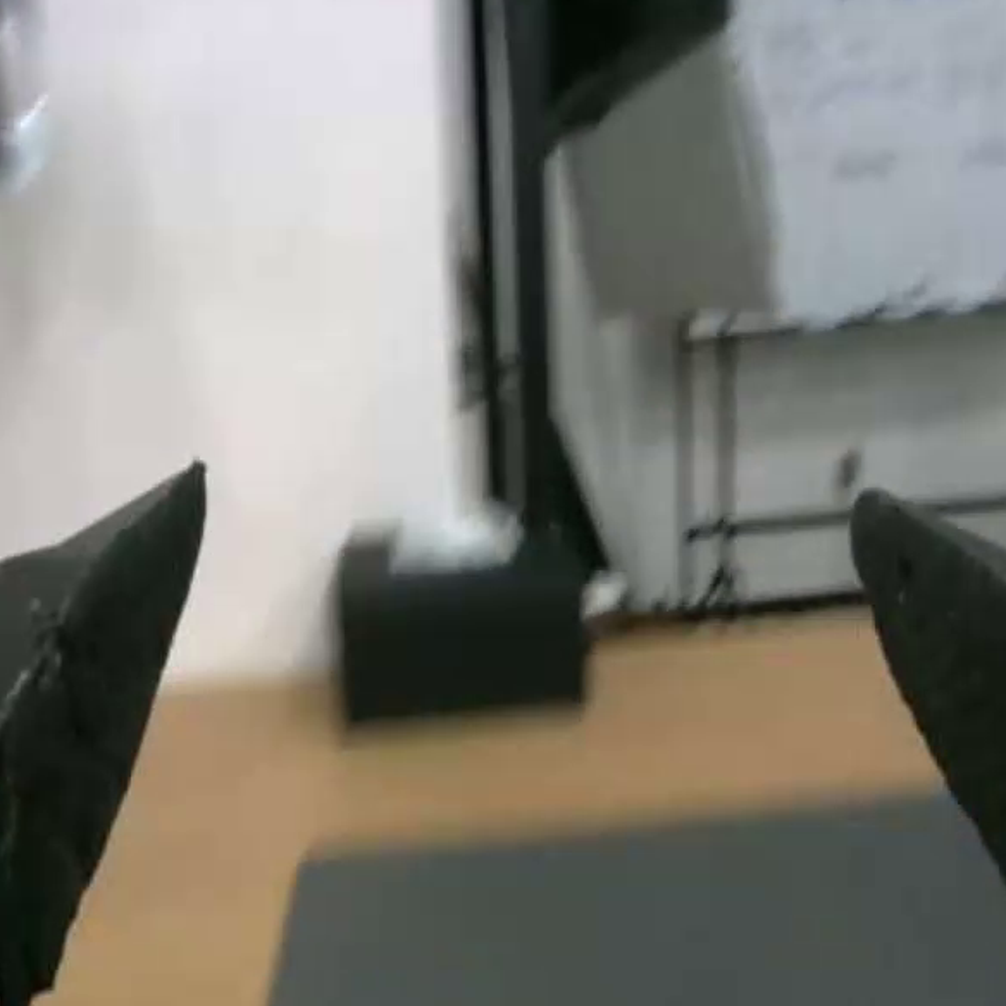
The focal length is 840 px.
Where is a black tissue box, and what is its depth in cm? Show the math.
Pixel: (476, 638)
Endpoints: (339, 630), (581, 616)
Size in the image = √((581 − 339)² + (630 − 616)²) = 242 px
Real size ≈ 18.5 cm
Depth = focal length × real size ÷ size in the image = 840 × 18.5 ÷ 242 = 64.2 cm
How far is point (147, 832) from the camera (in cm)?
56.5
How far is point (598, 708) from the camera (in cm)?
67.4
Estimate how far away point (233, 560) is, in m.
0.76
